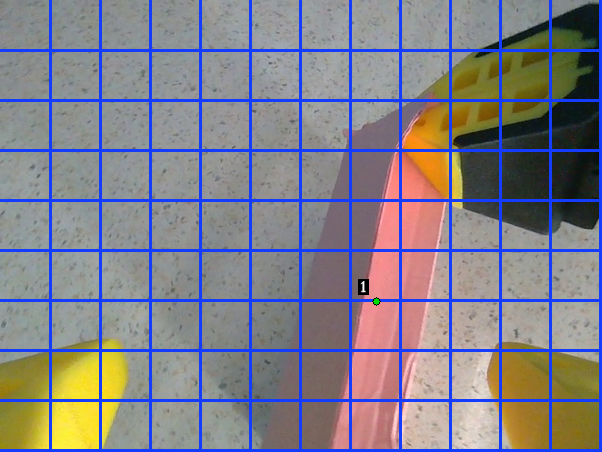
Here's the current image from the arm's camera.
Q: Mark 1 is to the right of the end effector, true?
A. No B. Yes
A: B
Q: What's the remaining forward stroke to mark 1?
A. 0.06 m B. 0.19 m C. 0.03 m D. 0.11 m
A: C
